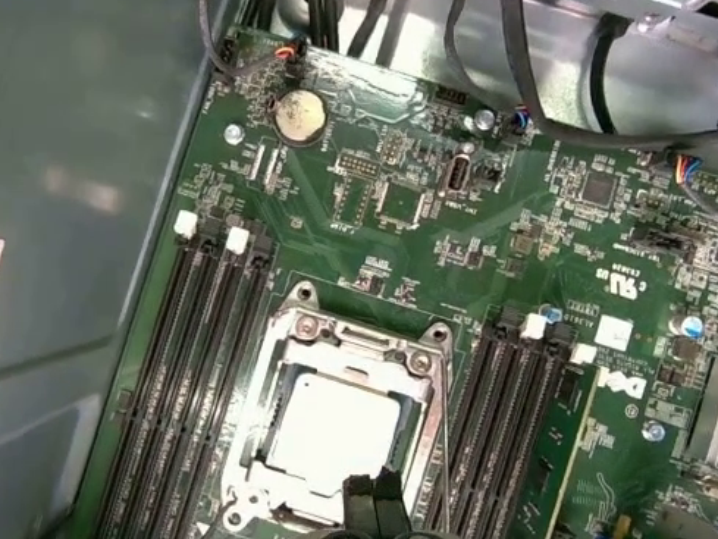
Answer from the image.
closest to cam between the green motherboard seen at (x=447, y=187) and the surface at (x=84, y=68)? Answer in a sentence.
The nearer one is the surface at (x=84, y=68).
What's the distance to the thin silvery cpu cover seen at (x=366, y=335) from the camera position? Tell me briefly.
Close to 0.227 metres.
Along the viewing direction, how far away is the small flat square cpu seen at (x=336, y=441)? Answer in a sentence.
It's 0.224 metres away.
Tell me whether the surface at (x=614, y=77) is closer to the camera than the surface at (x=102, y=97). Answer yes or no.
no
Estimate, in the real 3D scene, the distance from the small flat square cpu seen at (x=336, y=441) to the thin silvery cpu cover seen at (x=366, y=335). Tell me briefly.
Just about 0.042 metres.
